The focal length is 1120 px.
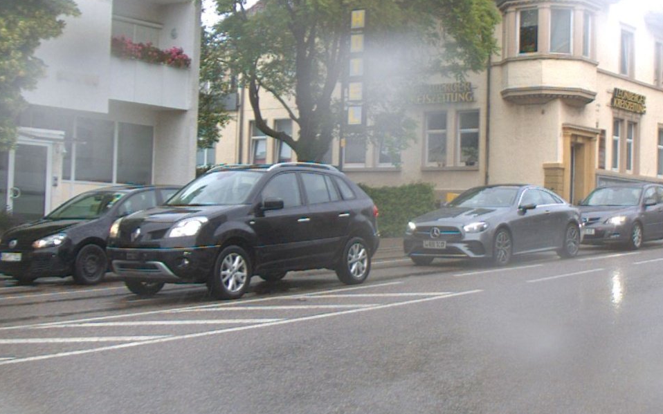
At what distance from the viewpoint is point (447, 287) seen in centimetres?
1504

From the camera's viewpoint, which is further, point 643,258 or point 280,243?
point 643,258

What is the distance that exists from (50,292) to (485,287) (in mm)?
5741

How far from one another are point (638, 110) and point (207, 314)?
34.5m

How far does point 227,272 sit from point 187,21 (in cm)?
2014

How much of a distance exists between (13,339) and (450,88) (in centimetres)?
3239

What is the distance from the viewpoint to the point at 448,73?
4112cm

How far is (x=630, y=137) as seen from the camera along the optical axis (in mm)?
43471

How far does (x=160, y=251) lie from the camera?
45.2ft

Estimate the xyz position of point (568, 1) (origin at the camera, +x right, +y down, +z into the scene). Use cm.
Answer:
(813, -674, 3823)

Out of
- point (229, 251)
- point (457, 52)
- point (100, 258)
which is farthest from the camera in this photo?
point (457, 52)

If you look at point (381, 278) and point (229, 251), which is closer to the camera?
point (229, 251)

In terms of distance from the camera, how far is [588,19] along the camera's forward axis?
3928cm

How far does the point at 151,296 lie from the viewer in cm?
1407

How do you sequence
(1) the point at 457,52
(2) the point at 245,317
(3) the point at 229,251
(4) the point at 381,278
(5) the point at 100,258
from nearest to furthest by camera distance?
(2) the point at 245,317, (3) the point at 229,251, (4) the point at 381,278, (5) the point at 100,258, (1) the point at 457,52

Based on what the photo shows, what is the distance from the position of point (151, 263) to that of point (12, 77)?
6929 millimetres

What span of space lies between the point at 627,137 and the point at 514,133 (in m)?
5.91

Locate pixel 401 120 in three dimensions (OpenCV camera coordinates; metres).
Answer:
(2.18, -2.55, 34.49)

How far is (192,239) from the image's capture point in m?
13.8

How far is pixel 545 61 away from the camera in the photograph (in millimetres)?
38088

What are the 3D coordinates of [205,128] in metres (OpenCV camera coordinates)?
(-4.45, -2.66, 39.60)

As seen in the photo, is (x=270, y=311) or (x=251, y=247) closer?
(x=270, y=311)

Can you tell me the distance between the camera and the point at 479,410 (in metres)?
7.30
